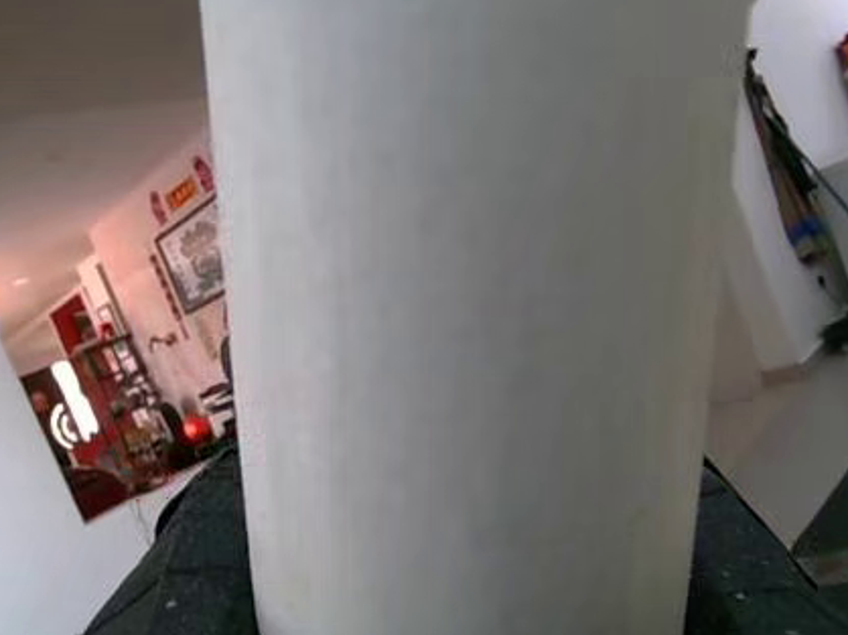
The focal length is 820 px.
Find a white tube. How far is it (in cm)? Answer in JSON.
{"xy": [473, 84], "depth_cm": 5.1}
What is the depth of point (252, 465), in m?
0.06
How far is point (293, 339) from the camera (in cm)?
5.6
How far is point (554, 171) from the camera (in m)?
0.05
